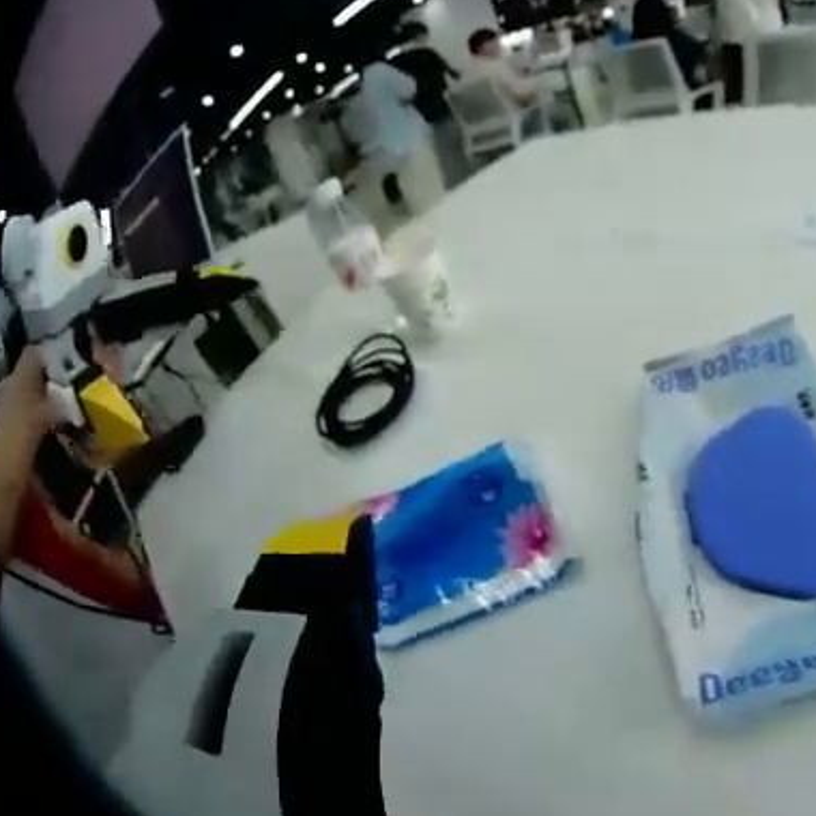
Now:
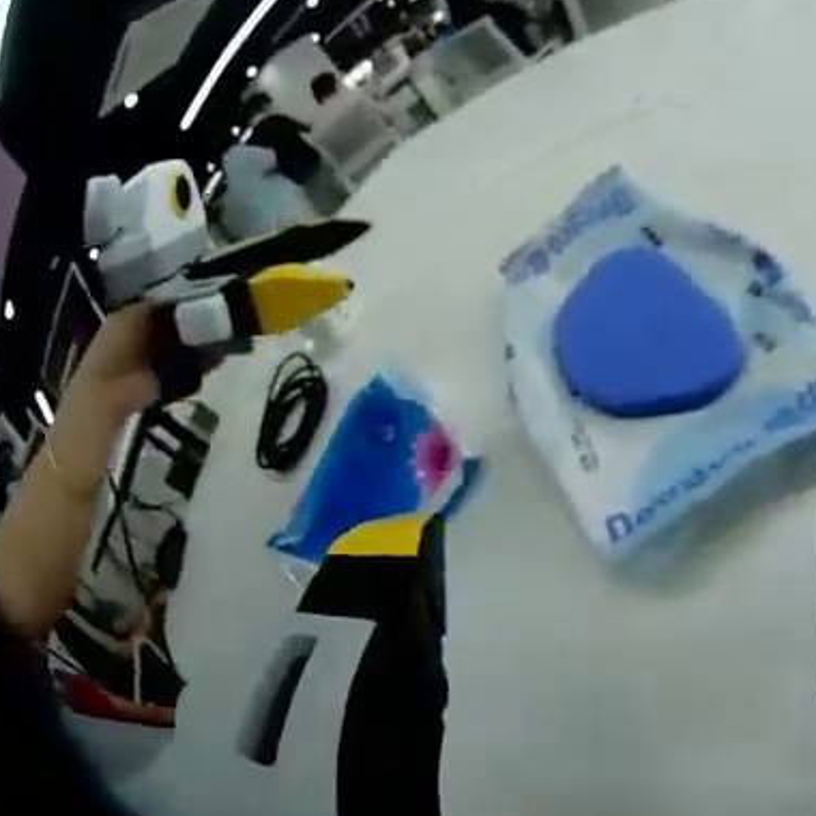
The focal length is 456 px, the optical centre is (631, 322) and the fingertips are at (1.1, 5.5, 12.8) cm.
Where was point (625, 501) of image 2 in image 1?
[721, 665]
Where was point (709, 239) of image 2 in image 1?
out of view
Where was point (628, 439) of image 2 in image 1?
[735, 606]
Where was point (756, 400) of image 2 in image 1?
out of view
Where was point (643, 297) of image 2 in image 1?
[783, 470]
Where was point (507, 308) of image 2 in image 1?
[646, 415]
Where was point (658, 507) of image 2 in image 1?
[749, 683]
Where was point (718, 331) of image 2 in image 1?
out of view
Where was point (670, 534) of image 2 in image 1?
[757, 714]
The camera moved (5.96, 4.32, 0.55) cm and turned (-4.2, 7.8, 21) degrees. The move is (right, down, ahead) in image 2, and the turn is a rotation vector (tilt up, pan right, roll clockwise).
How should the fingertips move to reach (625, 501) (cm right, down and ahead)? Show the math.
Match in image 1: (721, 665)
Lens distortion: too large to triangulate
Depth ≈ 14.6 cm
Right of the camera ≈ -0.2 cm
Down from the camera ≈ 6.1 cm
Offset = (right, down, depth) − fingertips = (-0.2, 6.1, 14.6) − (1.1, 5.5, 12.8) = (-1.3, 0.6, 1.8) cm
If I closed now, would that point be between the fingertips? no
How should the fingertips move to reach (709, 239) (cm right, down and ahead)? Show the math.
Match in image 1: out of view, so can't triangulate
Depth ≈ 22.2 cm
Right of the camera = (x − centre x) × depth / focal length = (709 − 631) × 22.2 / 456 = 3.8 cm
Down from the camera = (y − centre y) × depth / focal length = (239 − 322) × 22.2 / 456 = -4.0 cm
Offset = (right, down, depth) − fingertips = (3.8, -4.0, 22.2) − (1.1, 5.5, 12.8) = (2.7, -9.5, 9.4) cm
If I closed now, would that point be between the fingertips? no
